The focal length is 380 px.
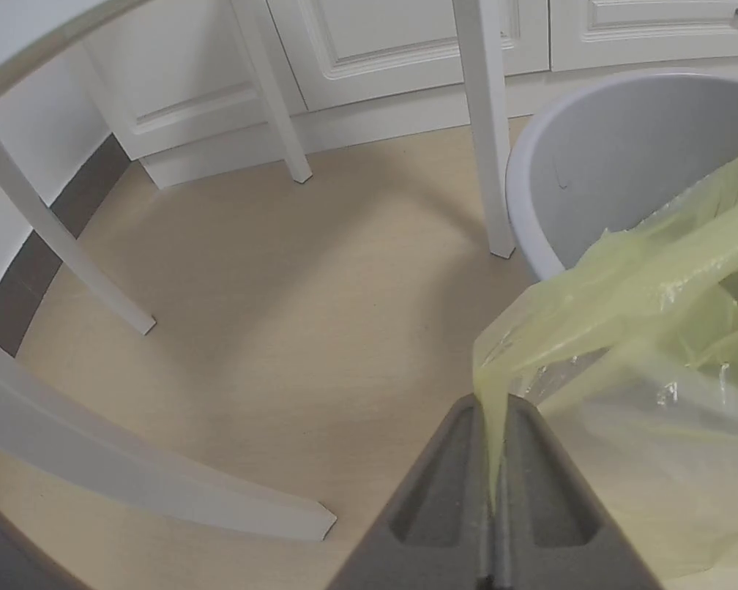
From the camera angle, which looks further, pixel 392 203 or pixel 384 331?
pixel 392 203

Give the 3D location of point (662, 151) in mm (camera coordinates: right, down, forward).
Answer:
(197, -93, 193)

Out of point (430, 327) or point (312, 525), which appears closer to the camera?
point (312, 525)

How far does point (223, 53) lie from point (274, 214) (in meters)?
0.26

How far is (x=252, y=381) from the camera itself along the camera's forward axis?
43.0 centimetres

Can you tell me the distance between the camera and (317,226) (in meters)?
0.54

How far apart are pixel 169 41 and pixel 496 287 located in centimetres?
60.0

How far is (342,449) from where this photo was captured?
0.35 meters

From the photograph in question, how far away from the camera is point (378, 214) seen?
20.29 inches

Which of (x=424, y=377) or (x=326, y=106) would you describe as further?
(x=326, y=106)

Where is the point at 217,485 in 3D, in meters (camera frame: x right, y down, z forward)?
(-0.087, 0.106, 0.211)

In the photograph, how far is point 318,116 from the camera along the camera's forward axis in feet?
1.96

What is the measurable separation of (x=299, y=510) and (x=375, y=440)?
95 mm

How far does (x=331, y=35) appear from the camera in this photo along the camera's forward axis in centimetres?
47.8

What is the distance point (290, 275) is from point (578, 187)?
377 millimetres

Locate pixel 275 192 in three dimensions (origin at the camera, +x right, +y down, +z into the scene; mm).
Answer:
(-159, -161, 627)

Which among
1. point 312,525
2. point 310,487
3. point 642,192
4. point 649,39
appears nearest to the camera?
point 642,192

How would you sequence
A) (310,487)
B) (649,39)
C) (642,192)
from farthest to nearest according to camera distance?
(649,39), (310,487), (642,192)

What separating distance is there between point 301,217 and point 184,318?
21.4 cm

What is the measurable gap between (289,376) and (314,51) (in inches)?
17.44

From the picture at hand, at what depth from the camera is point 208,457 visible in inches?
15.56

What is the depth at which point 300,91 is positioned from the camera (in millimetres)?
560

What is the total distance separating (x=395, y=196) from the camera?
1.726 feet
